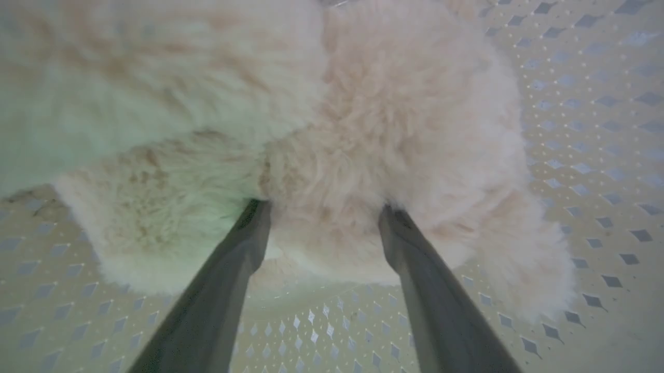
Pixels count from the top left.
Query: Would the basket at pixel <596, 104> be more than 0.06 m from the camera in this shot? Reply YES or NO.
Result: YES
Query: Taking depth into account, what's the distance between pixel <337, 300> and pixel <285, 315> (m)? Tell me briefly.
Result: Just about 0.044 m.
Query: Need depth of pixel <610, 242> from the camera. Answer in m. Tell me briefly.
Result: 0.116 m, roughly.
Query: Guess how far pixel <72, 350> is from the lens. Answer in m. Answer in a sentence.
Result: It's about 0.112 m away.
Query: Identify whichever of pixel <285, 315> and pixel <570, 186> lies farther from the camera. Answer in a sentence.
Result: Pixel <285, 315> lies farther out.
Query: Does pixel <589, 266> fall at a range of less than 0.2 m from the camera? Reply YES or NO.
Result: YES
